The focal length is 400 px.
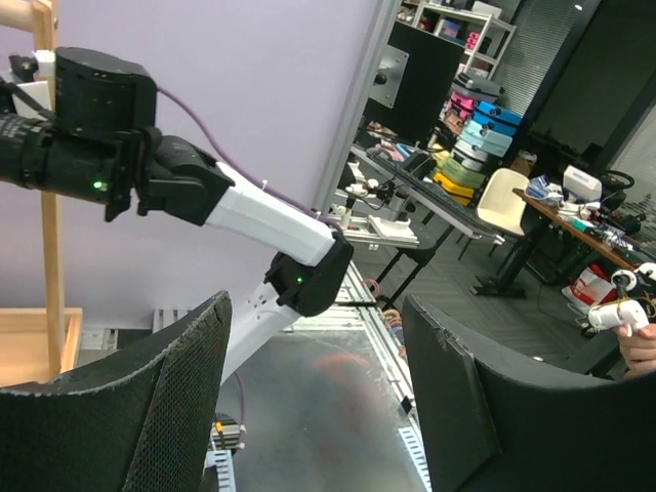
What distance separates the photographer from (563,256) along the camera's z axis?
12.177 feet

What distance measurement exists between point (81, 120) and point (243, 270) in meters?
0.62

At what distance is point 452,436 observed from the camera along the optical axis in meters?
0.09

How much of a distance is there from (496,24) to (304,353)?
5.20 m

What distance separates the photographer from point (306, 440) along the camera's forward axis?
0.73 m

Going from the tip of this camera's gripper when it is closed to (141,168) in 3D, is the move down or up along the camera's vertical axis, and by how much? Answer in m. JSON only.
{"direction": "up", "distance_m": 0.088}

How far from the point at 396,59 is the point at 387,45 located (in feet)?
0.11

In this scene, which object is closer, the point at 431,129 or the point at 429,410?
the point at 429,410

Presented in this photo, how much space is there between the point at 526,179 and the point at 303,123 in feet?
10.13

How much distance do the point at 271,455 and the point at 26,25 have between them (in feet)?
2.23

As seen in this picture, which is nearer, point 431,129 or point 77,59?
point 77,59

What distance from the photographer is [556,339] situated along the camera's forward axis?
116.78 inches

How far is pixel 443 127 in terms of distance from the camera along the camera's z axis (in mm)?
5157

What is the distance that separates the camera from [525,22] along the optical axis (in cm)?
447.4

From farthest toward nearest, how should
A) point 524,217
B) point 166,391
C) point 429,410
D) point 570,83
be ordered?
point 570,83 > point 524,217 > point 429,410 > point 166,391

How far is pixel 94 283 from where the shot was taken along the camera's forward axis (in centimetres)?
79.8

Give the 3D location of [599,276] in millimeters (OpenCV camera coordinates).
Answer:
(2323, 242, 3423)

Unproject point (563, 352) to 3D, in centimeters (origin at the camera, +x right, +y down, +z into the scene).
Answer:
(167.2, 74.2, 284.4)

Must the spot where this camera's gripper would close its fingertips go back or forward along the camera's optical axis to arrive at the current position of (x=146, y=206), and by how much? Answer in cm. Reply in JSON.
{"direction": "forward", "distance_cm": 20.7}

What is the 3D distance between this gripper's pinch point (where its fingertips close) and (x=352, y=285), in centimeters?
106.8

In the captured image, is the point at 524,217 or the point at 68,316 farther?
the point at 524,217

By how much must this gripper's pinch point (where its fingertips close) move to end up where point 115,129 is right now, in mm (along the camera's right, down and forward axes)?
(-167, -112, 168)

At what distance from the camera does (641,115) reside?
3.46 metres

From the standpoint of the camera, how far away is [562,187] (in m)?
2.88

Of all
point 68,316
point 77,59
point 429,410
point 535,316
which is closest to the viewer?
point 429,410

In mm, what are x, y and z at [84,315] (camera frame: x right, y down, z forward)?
(-501, 138, 818)

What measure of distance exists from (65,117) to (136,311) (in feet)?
2.13
